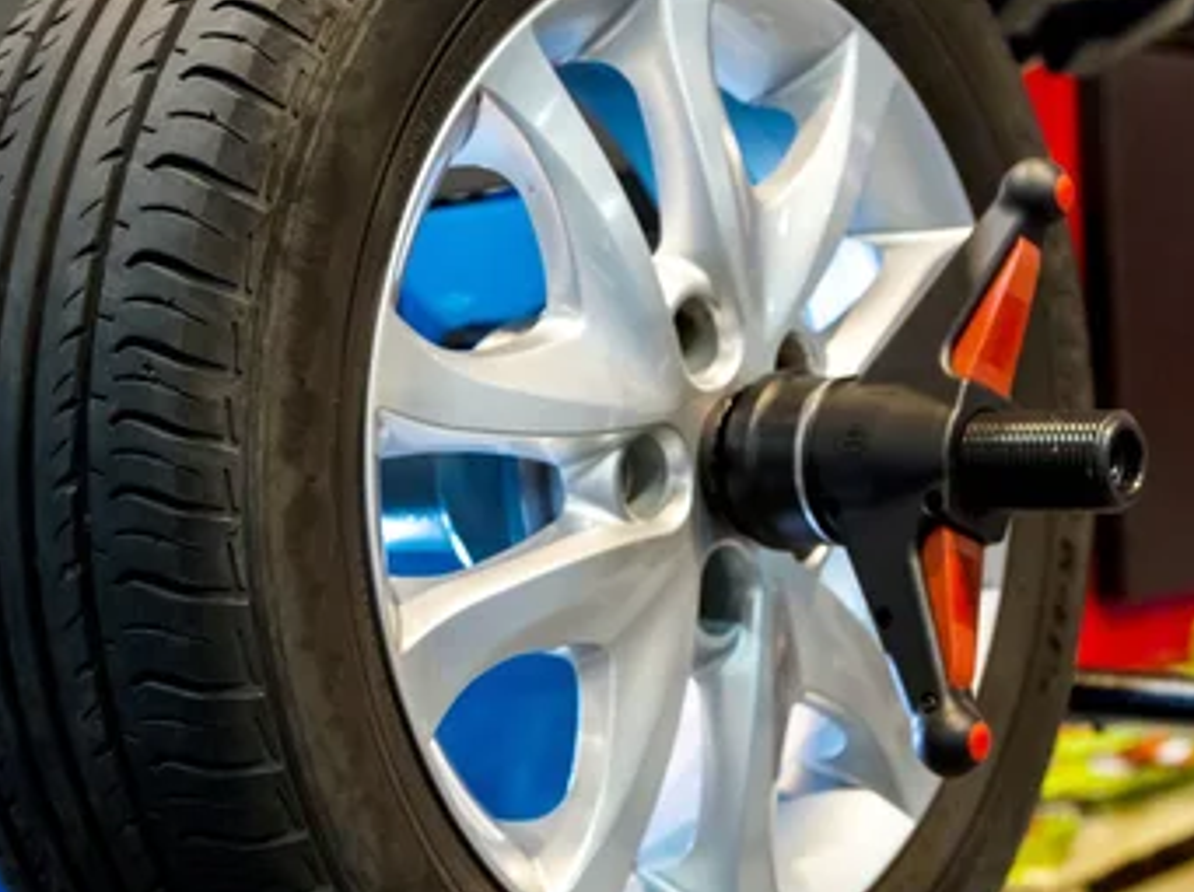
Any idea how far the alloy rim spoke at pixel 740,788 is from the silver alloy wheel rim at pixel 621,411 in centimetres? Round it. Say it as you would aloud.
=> seventeen centimetres
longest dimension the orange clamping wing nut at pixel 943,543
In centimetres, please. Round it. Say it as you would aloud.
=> twenty-four centimetres
